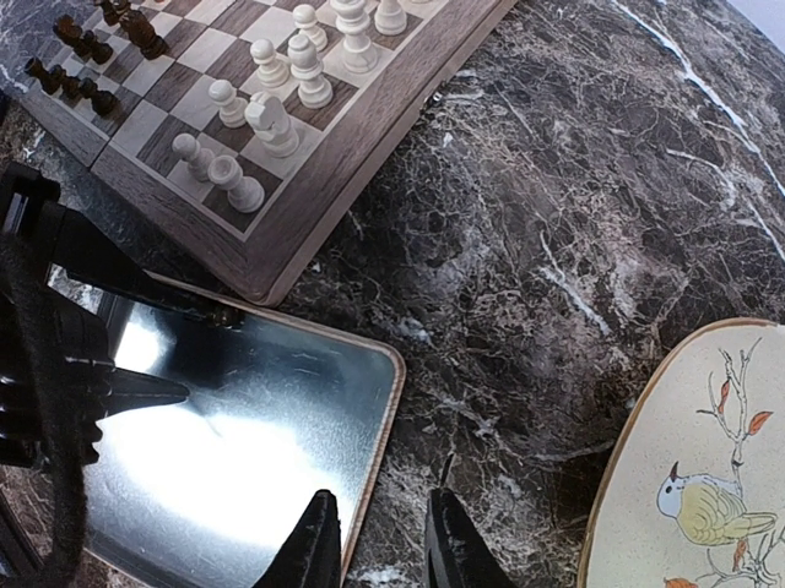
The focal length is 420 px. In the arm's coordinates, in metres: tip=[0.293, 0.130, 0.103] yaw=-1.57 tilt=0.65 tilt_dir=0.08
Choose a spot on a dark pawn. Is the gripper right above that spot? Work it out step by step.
Dark pawn: at (104, 101)
Going straight down, the gripper lands at: (395, 448)
Offset right in the image ≈ -0.172 m
Offset up in the image ≈ 0.189 m
Image right, in the arm's axes = (cos(yaw), sin(yaw)) = (cos(-1.57), sin(-1.57)) = (0.001, -1.000)
Image up, in the arm's axes = (-sin(yaw), cos(yaw)) = (1.000, 0.001)
Move = offset right × image right + offset up × image up = -0.172 × (0.001, -1.000) + 0.189 × (1.000, 0.001) = (0.189, 0.172) m
Goal = tip + move = (0.293, 0.130) + (0.189, 0.172) = (0.482, 0.302) m
Distance to move = √(0.189² + 0.172²) = 0.256 m
Lined up (within 0.02 m)? 0.256 ≥ 0.02, so no
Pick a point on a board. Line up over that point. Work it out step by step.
Board: at (260, 250)
Going straight down, the gripper lands at: (395, 448)
Offset right in the image ≈ -0.059 m
Offset up in the image ≈ 0.088 m
Image right, in the arm's axes = (cos(yaw), sin(yaw)) = (cos(-1.57), sin(-1.57)) = (0.001, -1.000)
Image up, in the arm's axes = (-sin(yaw), cos(yaw)) = (1.000, 0.001)
Move = offset right × image right + offset up × image up = -0.059 × (0.001, -1.000) + 0.088 × (1.000, 0.001) = (0.088, 0.059) m
Goal = tip + move = (0.293, 0.130) + (0.088, 0.059) = (0.381, 0.189) m
Distance to move = √(0.088² + 0.059²) = 0.106 m
Lined up before the move (within 0.02 m)? 0.106 ≥ 0.02, so no
